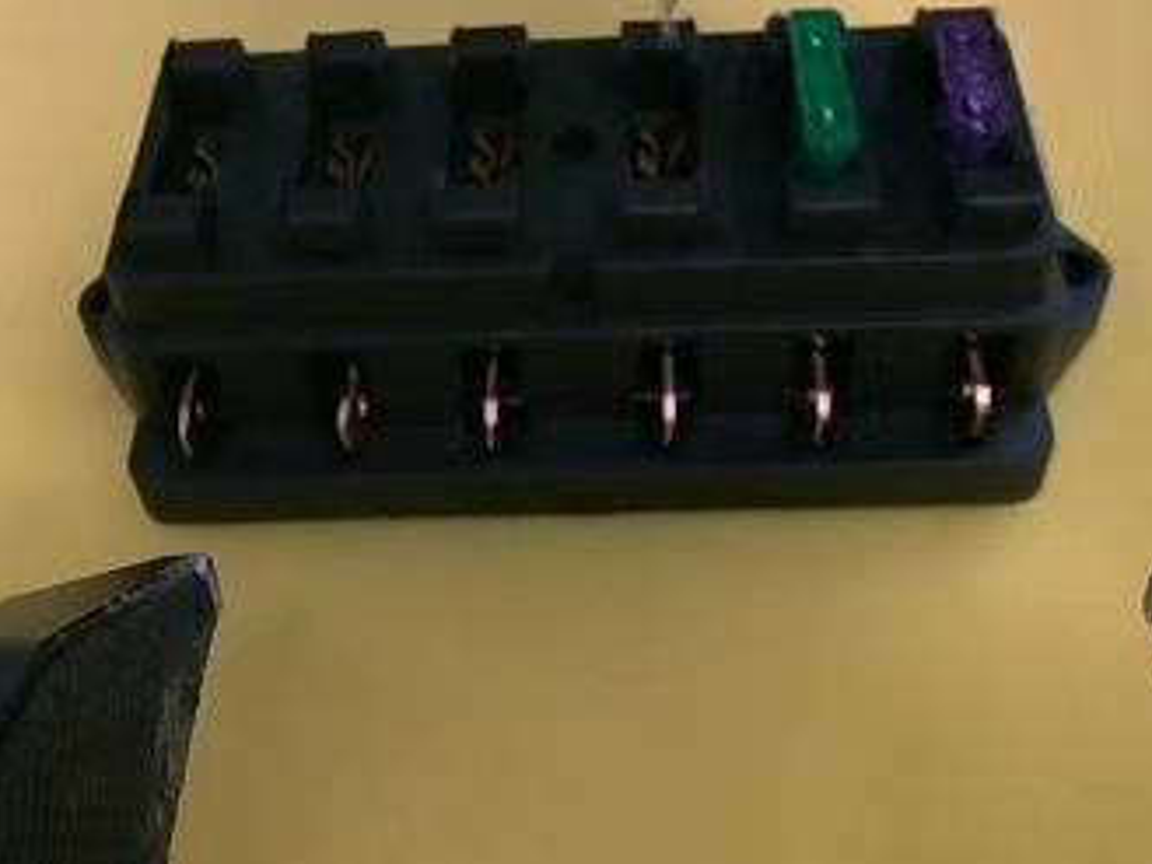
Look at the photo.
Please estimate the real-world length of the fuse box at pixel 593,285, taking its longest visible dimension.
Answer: 4.0 in
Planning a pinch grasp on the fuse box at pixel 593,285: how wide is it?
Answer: 2.0 in
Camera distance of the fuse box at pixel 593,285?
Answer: 5.0 in
